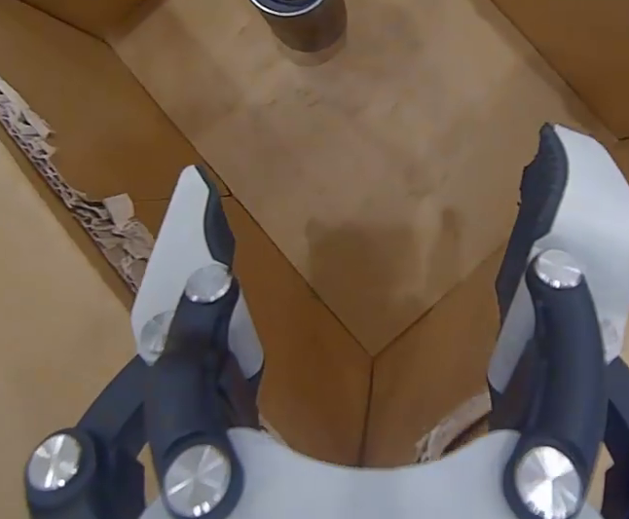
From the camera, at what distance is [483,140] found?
283mm

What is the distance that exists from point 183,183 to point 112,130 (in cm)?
13.8

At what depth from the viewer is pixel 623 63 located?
0.659 ft

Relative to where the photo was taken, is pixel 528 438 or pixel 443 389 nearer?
pixel 528 438

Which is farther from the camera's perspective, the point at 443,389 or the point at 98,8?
the point at 98,8

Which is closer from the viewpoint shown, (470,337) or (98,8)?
(470,337)

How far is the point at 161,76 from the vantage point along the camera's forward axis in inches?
12.29

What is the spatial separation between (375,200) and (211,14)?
16.7 cm

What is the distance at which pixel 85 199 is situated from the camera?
0.576 feet

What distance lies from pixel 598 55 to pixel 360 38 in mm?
150

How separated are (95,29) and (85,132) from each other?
150mm

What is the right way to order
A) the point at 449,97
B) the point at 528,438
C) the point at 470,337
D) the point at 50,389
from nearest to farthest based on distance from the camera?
1. the point at 528,438
2. the point at 50,389
3. the point at 470,337
4. the point at 449,97

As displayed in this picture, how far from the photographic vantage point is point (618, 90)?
223mm

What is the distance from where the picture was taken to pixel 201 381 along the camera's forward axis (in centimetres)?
8.1

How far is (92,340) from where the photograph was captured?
171 millimetres

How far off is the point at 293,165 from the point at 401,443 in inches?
7.09

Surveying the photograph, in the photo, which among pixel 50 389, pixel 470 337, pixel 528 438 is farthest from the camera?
pixel 470 337

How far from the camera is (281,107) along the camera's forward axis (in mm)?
302

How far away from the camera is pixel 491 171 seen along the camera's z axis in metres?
0.285

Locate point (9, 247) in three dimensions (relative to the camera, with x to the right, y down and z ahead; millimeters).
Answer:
(-102, -5, 171)

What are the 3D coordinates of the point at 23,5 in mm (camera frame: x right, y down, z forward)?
(-154, -131, 241)

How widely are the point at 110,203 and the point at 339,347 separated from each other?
0.503 ft

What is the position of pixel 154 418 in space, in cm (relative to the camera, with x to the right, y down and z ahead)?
(-2.4, 2.3, 7.9)
